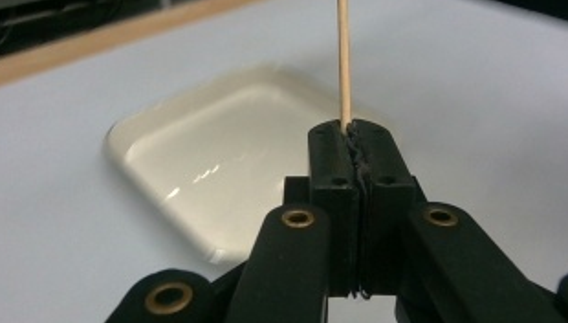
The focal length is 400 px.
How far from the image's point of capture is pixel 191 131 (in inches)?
11.47

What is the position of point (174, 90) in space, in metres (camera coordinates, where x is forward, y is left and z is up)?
(0.333, 0.090, 0.059)

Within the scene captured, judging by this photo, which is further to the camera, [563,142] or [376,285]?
[563,142]

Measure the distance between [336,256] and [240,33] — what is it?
1.214ft

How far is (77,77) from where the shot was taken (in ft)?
1.148

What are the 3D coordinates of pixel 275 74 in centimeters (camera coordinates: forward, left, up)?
(32.7, 0.6, 7.2)

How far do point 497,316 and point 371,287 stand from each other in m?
0.036

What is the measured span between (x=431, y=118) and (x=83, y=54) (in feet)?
1.157

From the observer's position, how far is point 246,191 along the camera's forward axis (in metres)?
0.248

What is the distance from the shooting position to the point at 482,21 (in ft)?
1.444

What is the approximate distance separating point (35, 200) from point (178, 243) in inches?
3.77

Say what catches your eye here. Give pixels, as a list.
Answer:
- thin wooden skewer (341, 22)

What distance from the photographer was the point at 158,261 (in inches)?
8.43

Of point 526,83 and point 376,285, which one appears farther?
point 526,83

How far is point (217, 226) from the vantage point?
8.99 inches

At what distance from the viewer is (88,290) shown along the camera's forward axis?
0.202m

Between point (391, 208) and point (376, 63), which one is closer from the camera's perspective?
point (391, 208)

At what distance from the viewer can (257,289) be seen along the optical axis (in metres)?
0.058
